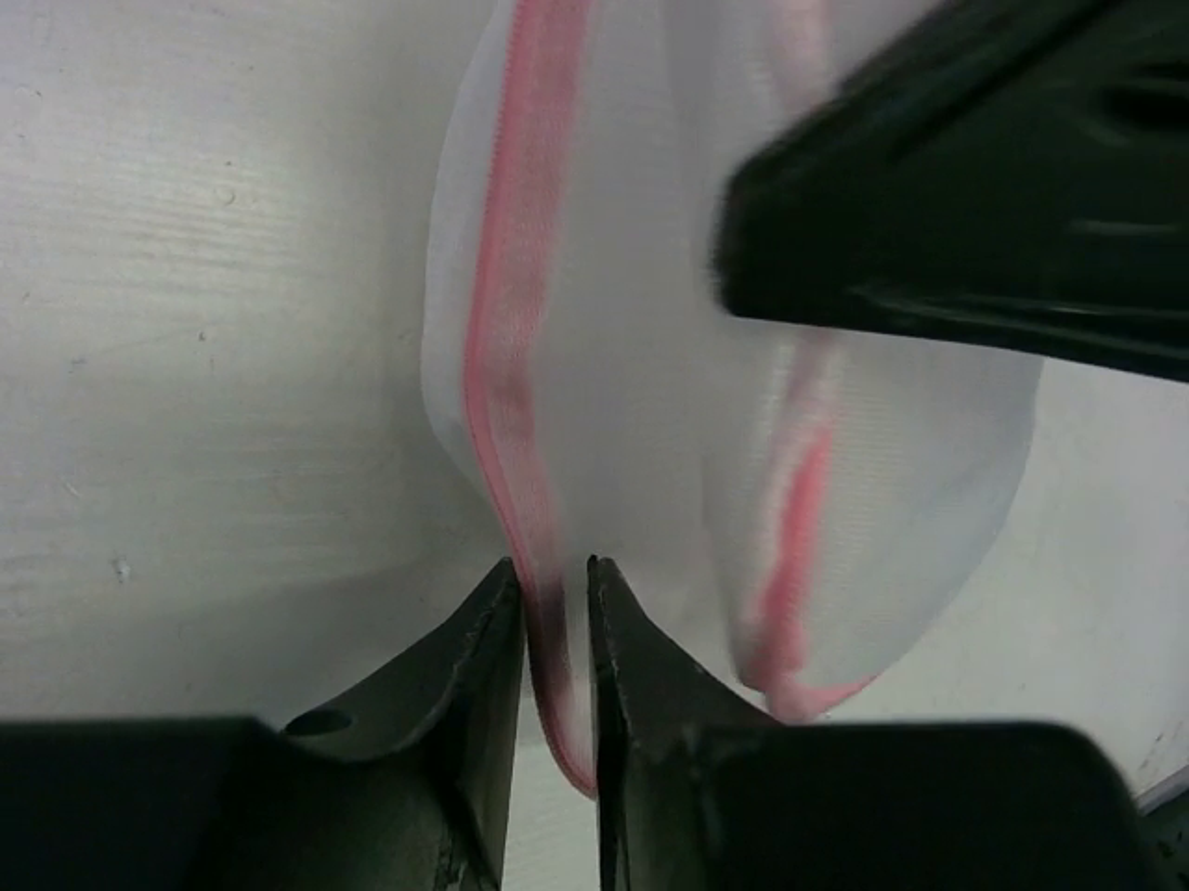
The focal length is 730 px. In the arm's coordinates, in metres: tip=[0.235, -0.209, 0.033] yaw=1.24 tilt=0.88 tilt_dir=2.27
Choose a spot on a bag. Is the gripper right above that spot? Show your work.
Bag: pixel (814, 481)
Where the gripper would land: (510, 544)
Gap right in the image ~ 0.105 m
Gap up in the image ~ 0.006 m
Image right, in the arm's axes = (cos(yaw), sin(yaw)) = (cos(1.24), sin(1.24)) = (0.325, 0.946)
Image up, in the arm's axes = (-sin(yaw), cos(yaw)) = (-0.946, 0.325)
Move = gap right * image right + gap up * image up = 0.105 * (0.325, 0.946) + 0.006 * (-0.946, 0.325) = (0.028, 0.101) m
Target = tip + move = (0.235, -0.209) + (0.028, 0.101) = (0.263, -0.108) m
Length of the move = sqrt(0.028**2 + 0.101**2) = 0.105 m
Lined up (within 0.02 m)? 0.105 >= 0.02, so no
